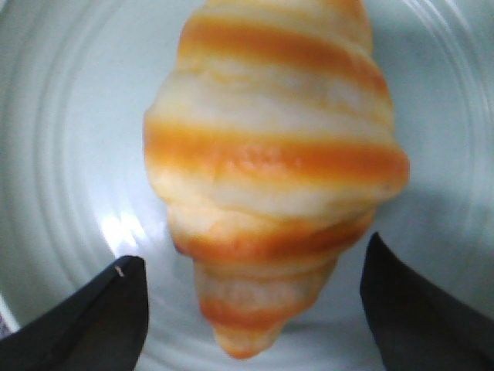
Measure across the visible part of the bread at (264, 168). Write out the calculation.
Actual span ≈ 7.3 cm
Endpoints: (161, 197), (393, 132)
Apparent span = √((393 − 161)² + (197 − 132)²) = 241 px
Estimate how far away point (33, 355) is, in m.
0.066
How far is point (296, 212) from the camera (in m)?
0.105
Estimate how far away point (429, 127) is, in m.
0.146
